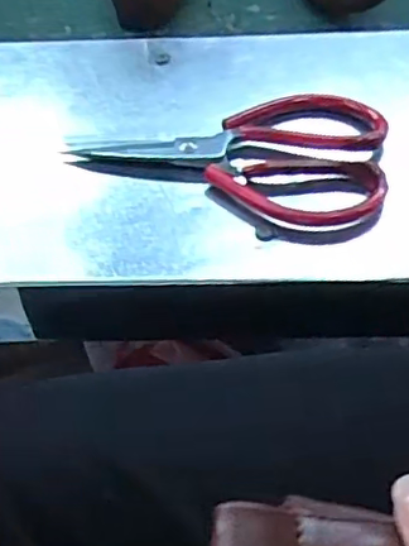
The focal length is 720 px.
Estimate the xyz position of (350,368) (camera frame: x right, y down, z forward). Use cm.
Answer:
(8.2, 5.4, 40.6)

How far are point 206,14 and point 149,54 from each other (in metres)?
0.110

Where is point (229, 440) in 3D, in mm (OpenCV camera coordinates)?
(14, 94, 397)

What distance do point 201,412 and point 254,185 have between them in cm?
14.8

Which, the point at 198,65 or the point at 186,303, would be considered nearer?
the point at 186,303

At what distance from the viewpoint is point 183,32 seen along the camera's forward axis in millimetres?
563

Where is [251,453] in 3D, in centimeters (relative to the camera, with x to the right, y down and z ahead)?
(2.7, 10.1, 39.8)

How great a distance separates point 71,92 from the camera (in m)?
0.522

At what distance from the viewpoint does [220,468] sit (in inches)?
15.50

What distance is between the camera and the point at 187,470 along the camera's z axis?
39.0cm

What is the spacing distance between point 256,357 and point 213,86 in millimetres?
213

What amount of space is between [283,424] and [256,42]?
0.951 ft

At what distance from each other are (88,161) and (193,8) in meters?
0.223

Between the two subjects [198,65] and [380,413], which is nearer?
[380,413]

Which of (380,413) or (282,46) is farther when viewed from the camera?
(282,46)

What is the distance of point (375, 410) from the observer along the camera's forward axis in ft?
1.321

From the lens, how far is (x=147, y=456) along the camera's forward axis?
389 mm

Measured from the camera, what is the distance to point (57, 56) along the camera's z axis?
550mm

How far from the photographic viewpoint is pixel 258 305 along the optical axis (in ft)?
1.350

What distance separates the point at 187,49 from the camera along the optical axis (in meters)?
0.539

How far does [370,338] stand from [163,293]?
0.392 feet
